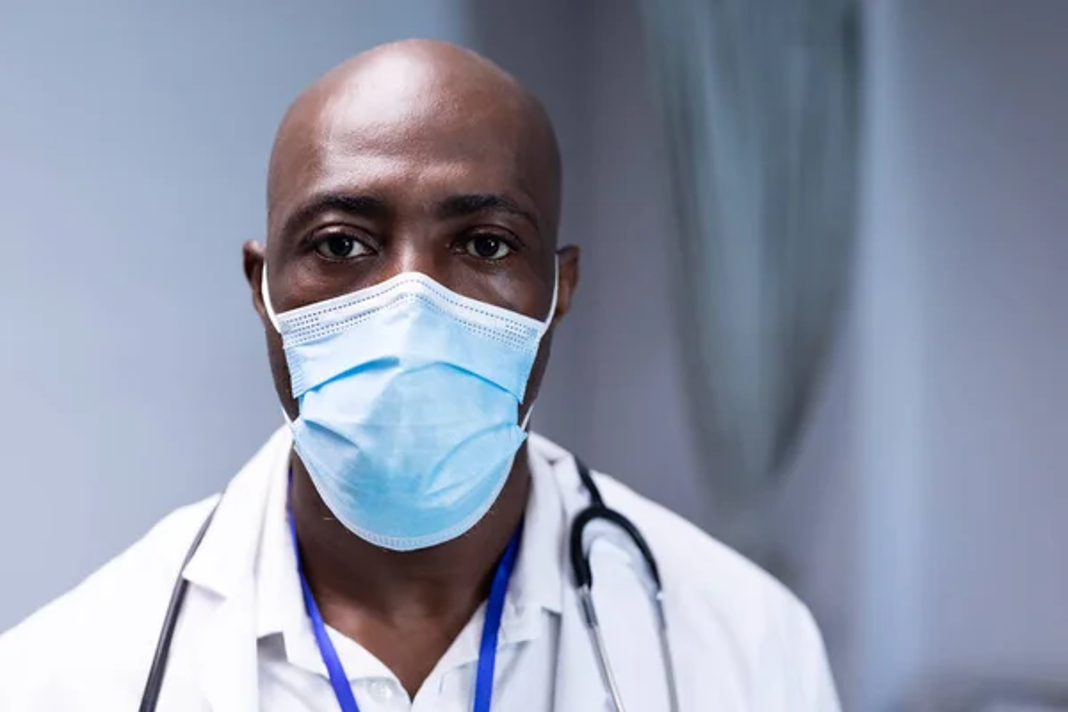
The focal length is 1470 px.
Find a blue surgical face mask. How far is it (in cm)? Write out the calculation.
Location: (406, 406)
Endpoints: (392, 278), (428, 545)
Size in pixels = sqrt((428 - 392)^2 + (545 - 278)^2) = 269 px
Physical size ≈ 12.4 cm
Depth = focal length * physical size / size in pixels = 1470 * 12.4 / 269 = 67.8 cm
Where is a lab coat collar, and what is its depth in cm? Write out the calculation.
Location: (273, 606)
Endpoints: (187, 577), (565, 538)
Size in pixels = sqrt((565 - 187)^2 + (577 - 538)^2) = 380 px
Physical size ≈ 19.3 cm
Depth = focal length * physical size / size in pixels = 1470 * 19.3 / 380 = 74.7 cm
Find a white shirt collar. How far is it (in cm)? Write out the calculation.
Location: (518, 598)
Endpoints: (258, 591), (561, 559)
Size in pixels = sqrt((561 - 258)^2 + (591 - 559)^2) = 305 px
Physical size ≈ 15.5 cm
Depth = focal length * physical size / size in pixels = 1470 * 15.5 / 305 = 74.7 cm
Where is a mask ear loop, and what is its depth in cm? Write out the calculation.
Location: (547, 323)
Endpoints: (525, 429), (559, 257)
Size in pixels = sqrt((559 - 525)^2 + (429 - 257)^2) = 175 px
Physical size ≈ 9.0 cm
Depth = focal length * physical size / size in pixels = 1470 * 9.0 / 175 = 75.6 cm
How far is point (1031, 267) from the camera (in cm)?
80.2
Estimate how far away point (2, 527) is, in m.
0.818
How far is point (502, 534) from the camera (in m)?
0.768
